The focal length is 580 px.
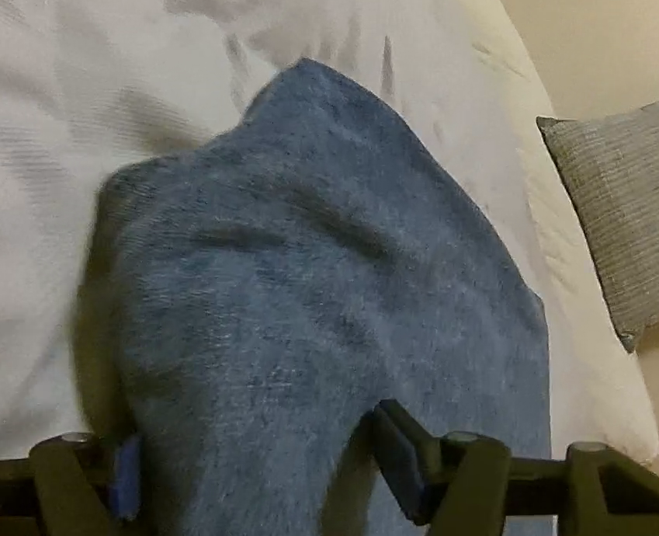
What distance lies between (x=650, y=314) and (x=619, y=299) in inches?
2.60

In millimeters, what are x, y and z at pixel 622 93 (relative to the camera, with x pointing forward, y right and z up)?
(1151, 668, 391)

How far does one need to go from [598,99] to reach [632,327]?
542mm

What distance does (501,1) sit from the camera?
1.302 m

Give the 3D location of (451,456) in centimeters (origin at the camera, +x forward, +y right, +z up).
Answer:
(10.5, 2.4, -3.6)

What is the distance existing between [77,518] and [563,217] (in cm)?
105.4

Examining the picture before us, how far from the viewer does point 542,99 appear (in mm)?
1185

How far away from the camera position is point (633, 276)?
0.933m

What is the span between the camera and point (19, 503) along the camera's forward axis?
8.2 centimetres

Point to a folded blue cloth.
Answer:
(317,304)

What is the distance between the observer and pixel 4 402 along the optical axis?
108 millimetres

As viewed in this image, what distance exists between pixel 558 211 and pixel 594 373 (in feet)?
1.002

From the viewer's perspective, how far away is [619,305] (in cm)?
92.8

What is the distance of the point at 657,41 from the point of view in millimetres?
1138

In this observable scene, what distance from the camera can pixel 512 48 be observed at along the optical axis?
122.0 cm
